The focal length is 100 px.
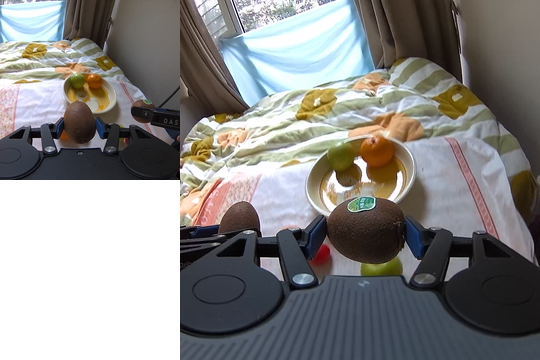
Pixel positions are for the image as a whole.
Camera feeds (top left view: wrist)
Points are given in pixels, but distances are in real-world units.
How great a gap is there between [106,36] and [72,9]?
0.63 metres

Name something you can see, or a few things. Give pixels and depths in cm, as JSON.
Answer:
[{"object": "wall", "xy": [151, 48], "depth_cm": 77.1}, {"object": "brown kiwi", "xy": [80, 122], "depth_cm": 12.3}, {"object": "orange", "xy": [94, 81], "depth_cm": 38.6}, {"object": "rumpled flowered quilt", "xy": [33, 60], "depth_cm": 75.0}, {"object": "green apple", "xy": [77, 80], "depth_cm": 36.9}, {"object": "cream bowl", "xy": [112, 96], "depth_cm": 38.6}]

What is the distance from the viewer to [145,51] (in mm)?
844

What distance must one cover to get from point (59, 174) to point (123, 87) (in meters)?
0.48

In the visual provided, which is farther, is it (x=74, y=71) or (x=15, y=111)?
(x=74, y=71)

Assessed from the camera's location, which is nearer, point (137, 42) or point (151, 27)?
point (151, 27)

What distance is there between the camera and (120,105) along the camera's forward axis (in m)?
0.39

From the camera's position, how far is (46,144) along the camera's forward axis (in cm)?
6.3

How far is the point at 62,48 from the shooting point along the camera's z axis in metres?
1.01

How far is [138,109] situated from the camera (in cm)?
14.9

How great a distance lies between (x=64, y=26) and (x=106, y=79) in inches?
42.66

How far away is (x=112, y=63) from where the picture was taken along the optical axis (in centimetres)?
94.8

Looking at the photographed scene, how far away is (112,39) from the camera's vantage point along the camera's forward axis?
127.6 cm

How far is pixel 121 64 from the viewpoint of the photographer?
119.6cm

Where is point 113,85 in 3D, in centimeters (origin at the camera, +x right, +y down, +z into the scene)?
(11.0, -2.4, 47.7)

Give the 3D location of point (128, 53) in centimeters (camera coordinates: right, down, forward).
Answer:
(43.5, -41.0, 106.3)

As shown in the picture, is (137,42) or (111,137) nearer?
(111,137)

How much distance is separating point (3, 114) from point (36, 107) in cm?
12.1
